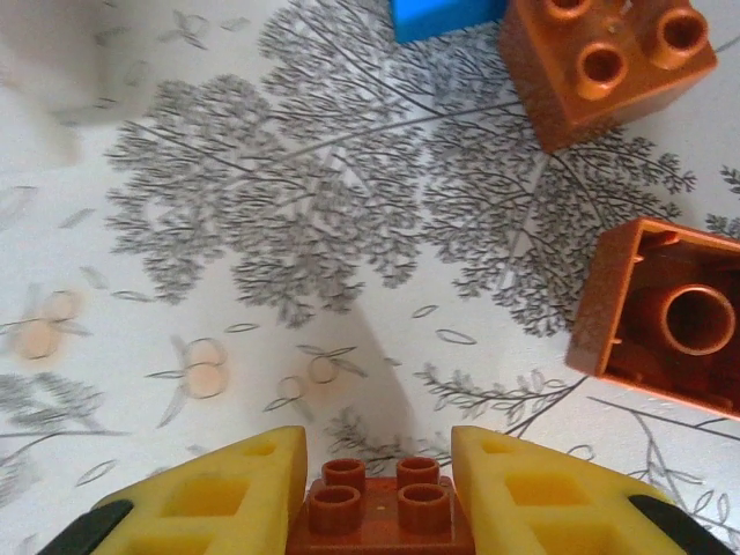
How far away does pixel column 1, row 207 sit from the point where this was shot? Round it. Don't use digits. twelve centimetres
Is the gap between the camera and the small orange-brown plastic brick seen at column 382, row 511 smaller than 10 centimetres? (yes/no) yes
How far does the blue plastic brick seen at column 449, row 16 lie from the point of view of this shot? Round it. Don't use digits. eleven centimetres
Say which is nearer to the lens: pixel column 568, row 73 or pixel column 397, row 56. pixel column 568, row 73
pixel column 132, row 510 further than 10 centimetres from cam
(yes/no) no
